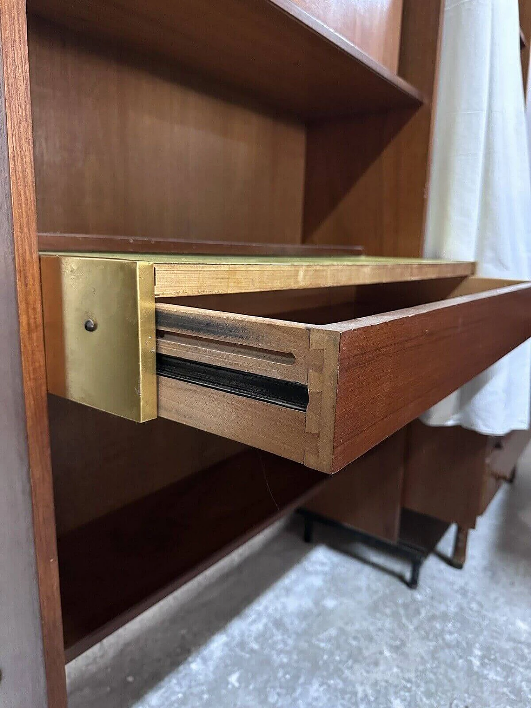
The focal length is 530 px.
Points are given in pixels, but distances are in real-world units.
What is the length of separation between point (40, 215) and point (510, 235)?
1033 mm

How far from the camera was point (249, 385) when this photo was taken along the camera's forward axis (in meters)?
0.46

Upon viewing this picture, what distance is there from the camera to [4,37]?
1.59ft

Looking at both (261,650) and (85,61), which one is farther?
(261,650)

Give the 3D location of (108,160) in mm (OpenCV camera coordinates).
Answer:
(-267, -328, 904)

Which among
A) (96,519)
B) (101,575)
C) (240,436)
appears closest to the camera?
(240,436)

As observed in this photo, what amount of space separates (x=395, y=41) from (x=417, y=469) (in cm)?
105

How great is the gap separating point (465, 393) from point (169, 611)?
0.88m

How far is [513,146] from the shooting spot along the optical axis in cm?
124

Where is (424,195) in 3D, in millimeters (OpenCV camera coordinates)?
(375, -374, 1253)

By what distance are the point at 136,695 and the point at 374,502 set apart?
744 mm

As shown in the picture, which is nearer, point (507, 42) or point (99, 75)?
point (99, 75)

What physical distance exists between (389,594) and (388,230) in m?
0.92

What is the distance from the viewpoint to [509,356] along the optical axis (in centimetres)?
128

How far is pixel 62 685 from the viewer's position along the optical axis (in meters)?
0.63

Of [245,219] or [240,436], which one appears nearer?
[240,436]

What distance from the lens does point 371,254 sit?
1.36 m

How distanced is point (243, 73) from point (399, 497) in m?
1.08

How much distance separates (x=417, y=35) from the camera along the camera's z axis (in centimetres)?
122

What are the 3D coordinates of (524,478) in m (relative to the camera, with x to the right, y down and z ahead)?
(1.00, 0.48, 2.06)

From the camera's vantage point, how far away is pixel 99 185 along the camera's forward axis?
90 centimetres

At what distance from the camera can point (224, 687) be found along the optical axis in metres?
1.05

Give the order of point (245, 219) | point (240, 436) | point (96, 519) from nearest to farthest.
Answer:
point (240, 436) < point (96, 519) < point (245, 219)
